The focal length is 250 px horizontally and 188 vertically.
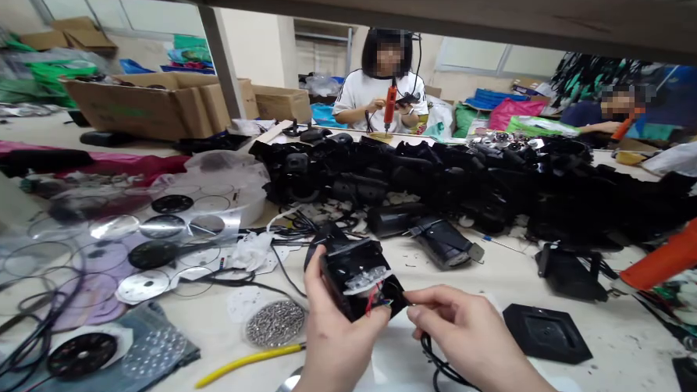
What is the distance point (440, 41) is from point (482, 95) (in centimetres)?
85.9

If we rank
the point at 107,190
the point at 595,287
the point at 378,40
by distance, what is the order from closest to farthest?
1. the point at 595,287
2. the point at 107,190
3. the point at 378,40

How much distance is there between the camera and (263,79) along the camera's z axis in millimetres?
1592

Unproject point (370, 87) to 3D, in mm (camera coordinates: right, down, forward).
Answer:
(111, -694, 1138)

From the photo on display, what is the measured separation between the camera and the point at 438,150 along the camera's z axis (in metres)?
0.784

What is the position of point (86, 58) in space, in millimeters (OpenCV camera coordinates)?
(-2329, -1654, 2462)

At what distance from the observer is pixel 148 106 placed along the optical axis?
0.790 m

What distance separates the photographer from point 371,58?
96.4cm

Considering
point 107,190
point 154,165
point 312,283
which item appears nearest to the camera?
point 312,283

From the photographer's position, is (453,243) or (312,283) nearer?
(312,283)

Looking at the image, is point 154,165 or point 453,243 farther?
point 154,165

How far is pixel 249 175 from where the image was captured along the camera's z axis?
51.7 centimetres

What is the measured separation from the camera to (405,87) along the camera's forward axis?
43.73 inches

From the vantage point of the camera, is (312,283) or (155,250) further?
(155,250)

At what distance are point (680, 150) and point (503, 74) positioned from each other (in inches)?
91.58

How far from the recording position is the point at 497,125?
228.5cm

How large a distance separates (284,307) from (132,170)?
0.598m

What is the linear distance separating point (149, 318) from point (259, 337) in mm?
136

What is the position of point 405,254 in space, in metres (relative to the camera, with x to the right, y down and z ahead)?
(0.109, 0.142, 0.458)

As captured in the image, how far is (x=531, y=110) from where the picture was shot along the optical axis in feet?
6.759

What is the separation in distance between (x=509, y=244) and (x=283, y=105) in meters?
1.153

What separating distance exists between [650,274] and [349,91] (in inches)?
48.73

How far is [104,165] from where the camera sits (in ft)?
2.386
